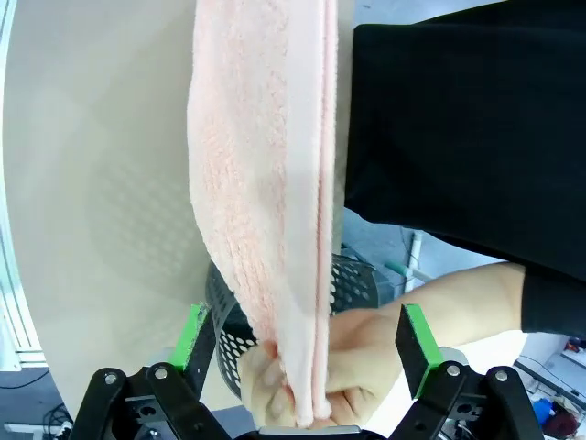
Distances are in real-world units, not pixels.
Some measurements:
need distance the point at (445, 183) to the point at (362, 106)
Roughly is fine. 22 centimetres or so.
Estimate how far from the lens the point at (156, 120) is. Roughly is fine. Roughly 45 centimetres from the viewpoint.
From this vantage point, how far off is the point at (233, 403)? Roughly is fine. The camera is 65 centimetres from the point at (233, 403).
